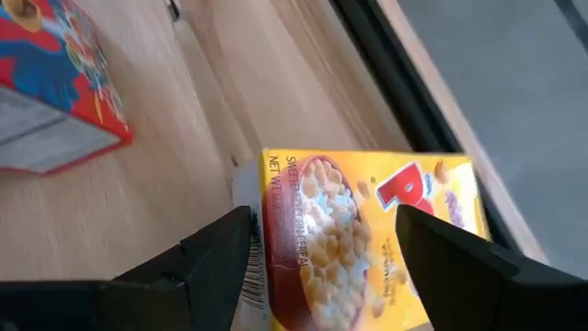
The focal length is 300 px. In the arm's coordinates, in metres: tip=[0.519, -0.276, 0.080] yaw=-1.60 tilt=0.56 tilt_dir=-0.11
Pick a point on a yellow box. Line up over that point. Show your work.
Yellow box: at (368, 244)
Going straight down, the gripper lands at: (328, 217)
Offset right in the picture: about 0.014 m
Offset up in the picture: about -0.010 m
Picture right, in the arm's axes = (cos(yaw), sin(yaw)) = (cos(-1.60), sin(-1.60)) = (-0.029, -1.000)
Picture up, in the arm's axes = (-sin(yaw), cos(yaw)) = (1.000, -0.029)
Move = offset right * picture right + offset up * picture up = 0.014 * (-0.029, -1.000) + (-0.010) * (1.000, -0.029) = (-0.010, -0.014) m
New position = tip + move = (0.519, -0.276) + (-0.010, -0.014) = (0.509, -0.290) m
Distance to move = sqrt((-0.010)^2 + (-0.014)^2) = 0.017 m
Lined up before the move (within 0.02 m)? 0.017 < 0.02, so yes
